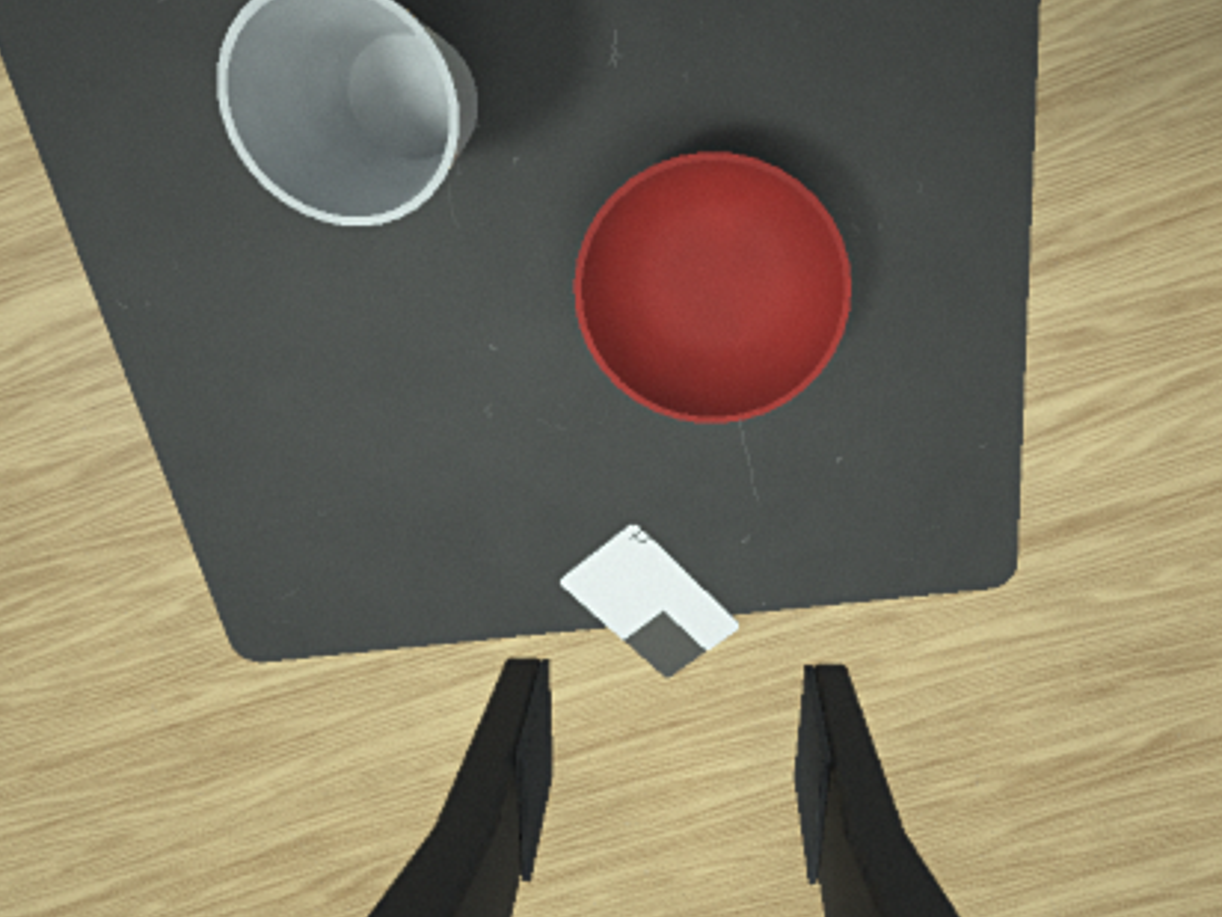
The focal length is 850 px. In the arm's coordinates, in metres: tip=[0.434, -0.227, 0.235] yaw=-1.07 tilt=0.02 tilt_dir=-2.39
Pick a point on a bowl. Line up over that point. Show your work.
Bowl: pixel (713, 289)
Where the gripper would land: (687, 282)
Error right in the picture ~ 0.011 m
Error up in the picture ~ -0.003 m
Picture right, in the arm's axes = (cos(yaw), sin(yaw)) = (cos(-1.07), sin(-1.07)) = (0.480, -0.877)
Picture up, in the arm's axes = (-sin(yaw), cos(yaw)) = (0.877, 0.480)
Move = error right * picture right + error up * picture up = 0.011 * (0.480, -0.877) + (-0.003) * (0.877, 0.480) = (0.003, -0.011) m
Goal = tip + move = (0.434, -0.227) + (0.003, -0.011) = (0.437, -0.238) m
Length of the move = sqrt(0.003**2 + (-0.011)**2) = 0.011 m
Lined up to begin with (within 0.02 m)? 0.011 < 0.02, so yes
